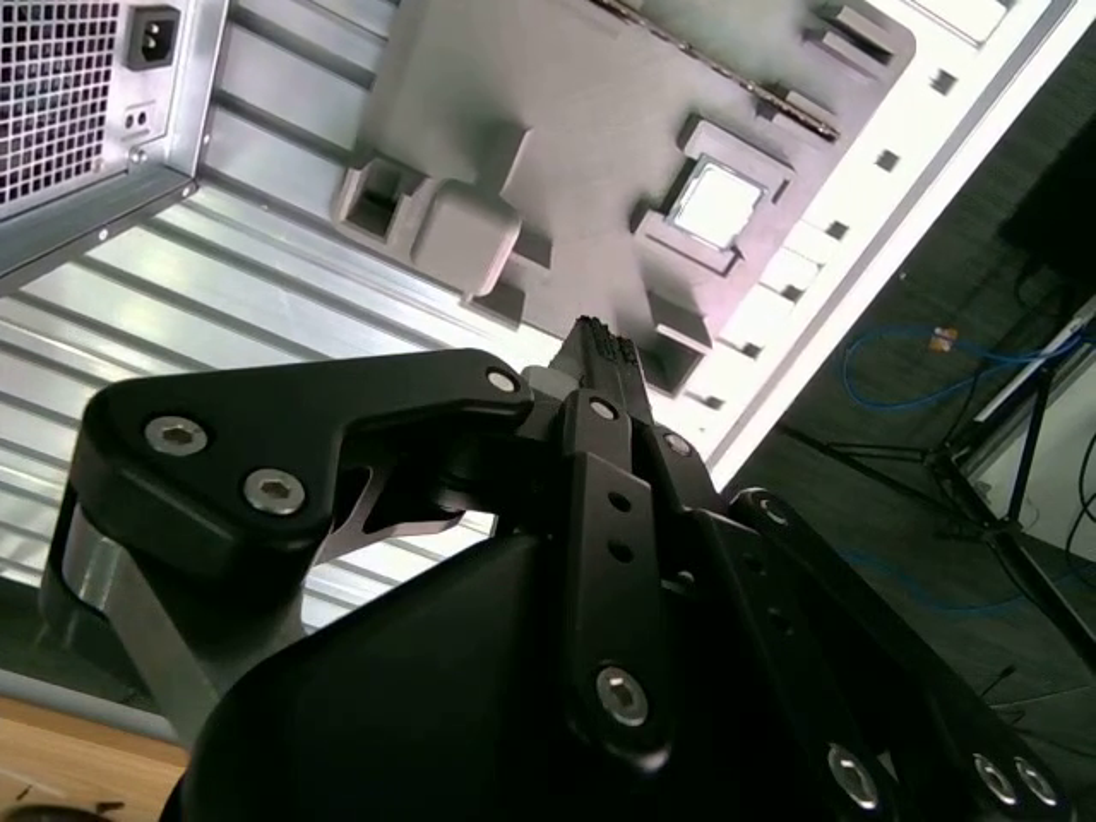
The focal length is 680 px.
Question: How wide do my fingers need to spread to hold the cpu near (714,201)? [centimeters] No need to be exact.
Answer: 4 centimeters.

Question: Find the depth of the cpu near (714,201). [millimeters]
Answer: 330 millimeters.

